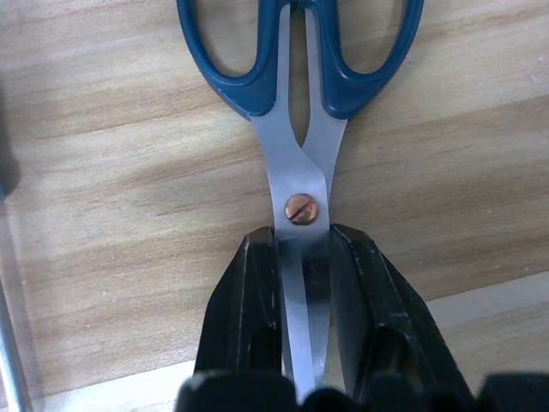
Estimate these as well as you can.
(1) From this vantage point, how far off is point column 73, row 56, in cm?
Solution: 11.0 cm or so.
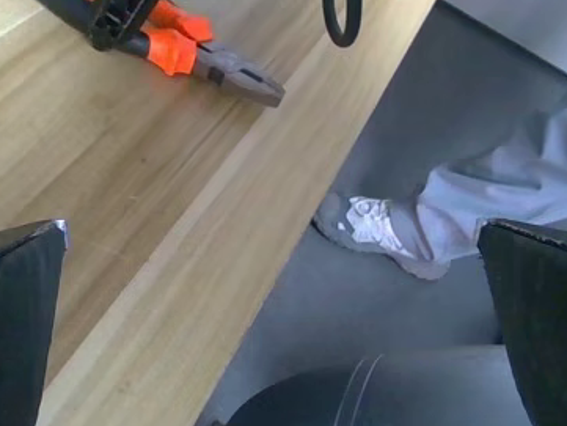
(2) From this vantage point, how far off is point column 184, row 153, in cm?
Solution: 32.2 cm or so.
